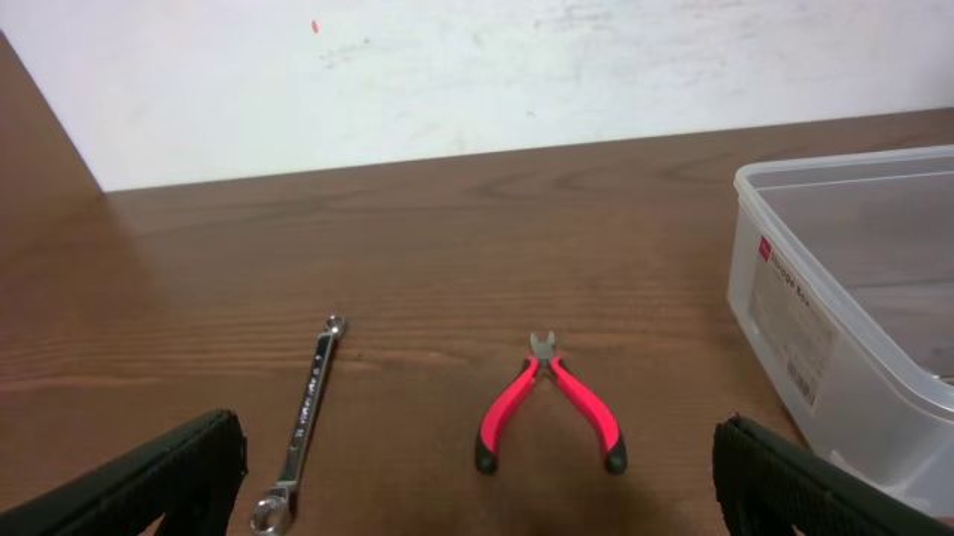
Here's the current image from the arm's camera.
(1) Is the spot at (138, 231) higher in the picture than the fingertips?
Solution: yes
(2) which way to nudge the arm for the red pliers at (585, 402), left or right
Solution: right
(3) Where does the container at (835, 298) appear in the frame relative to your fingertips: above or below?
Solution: above
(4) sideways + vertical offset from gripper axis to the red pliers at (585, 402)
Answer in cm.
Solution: 6.0 centimeters right and 11.9 centimeters down
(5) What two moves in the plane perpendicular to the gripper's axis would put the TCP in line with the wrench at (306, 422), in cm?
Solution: 10.8 centimeters left and 14.5 centimeters down
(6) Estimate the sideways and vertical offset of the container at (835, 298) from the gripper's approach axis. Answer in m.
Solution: 0.154 meters right and 0.030 meters down
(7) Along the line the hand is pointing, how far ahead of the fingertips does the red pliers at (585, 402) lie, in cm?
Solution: about 14.5 centimeters
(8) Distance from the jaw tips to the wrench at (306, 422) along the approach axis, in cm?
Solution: about 15.6 centimeters
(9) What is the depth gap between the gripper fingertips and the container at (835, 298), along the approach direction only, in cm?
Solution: about 11.0 centimeters
